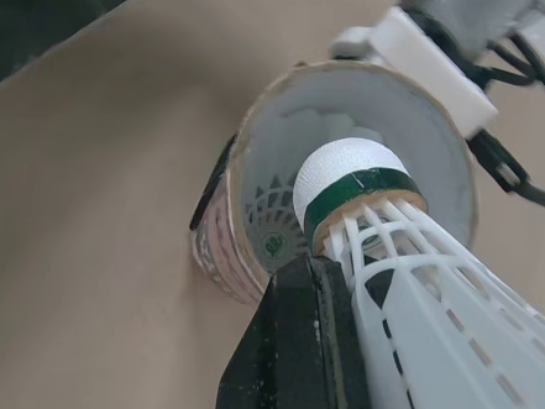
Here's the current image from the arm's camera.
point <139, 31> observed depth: 28.4 cm
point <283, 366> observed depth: 6.0 cm
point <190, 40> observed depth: 29.9 cm
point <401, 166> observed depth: 10.7 cm
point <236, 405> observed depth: 6.0 cm
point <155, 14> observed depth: 29.6 cm
